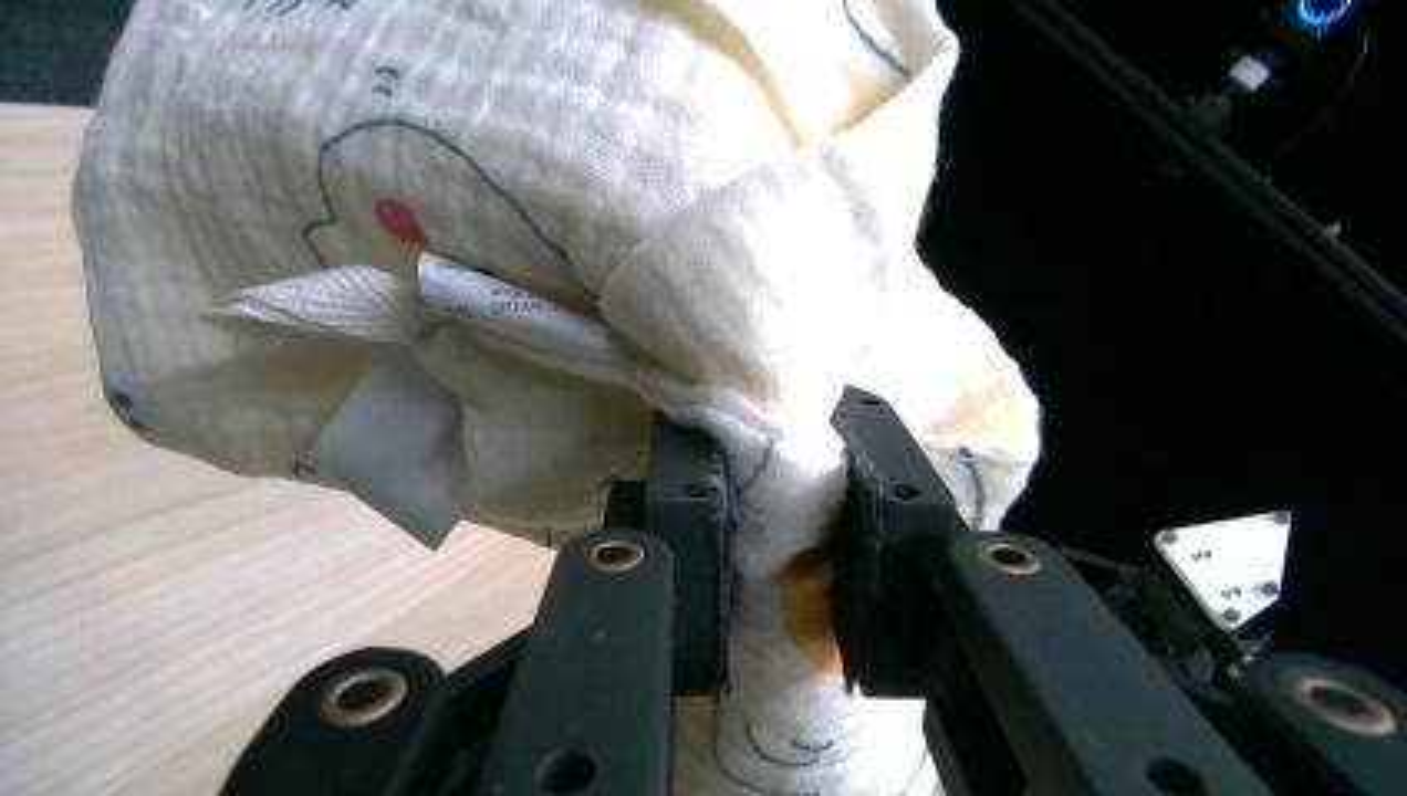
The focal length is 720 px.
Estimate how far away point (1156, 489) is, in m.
1.06
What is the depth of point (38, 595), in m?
0.23
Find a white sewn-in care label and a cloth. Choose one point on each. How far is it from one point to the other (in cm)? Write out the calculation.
White sewn-in care label: at (472, 296), depth ≈ 9.0 cm
Cloth: at (662, 157), depth ≈ 8.5 cm
Difference in the image plane ≈ 2.9 cm
Depth difference = 9.0 − 8.5 = 0.5 cm
Distance = √(difference in the image plane² + depth difference²) = √(2.9² + 0.5²) = 2.9 cm
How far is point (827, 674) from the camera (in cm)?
9.0
